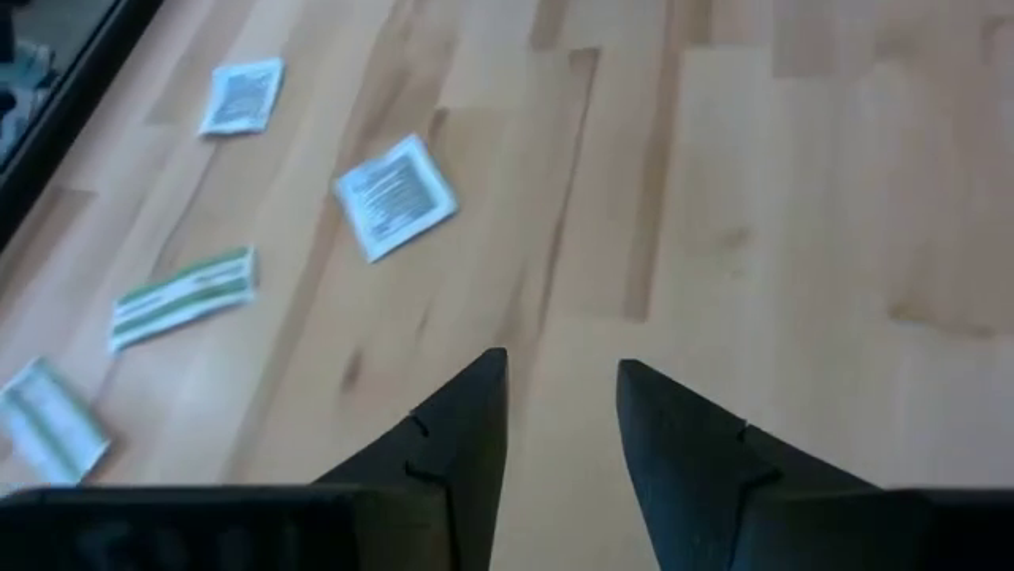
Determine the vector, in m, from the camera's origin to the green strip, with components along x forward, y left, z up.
(0.276, 0.179, -0.004)
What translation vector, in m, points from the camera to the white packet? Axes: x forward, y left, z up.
(0.270, 0.060, 0.050)
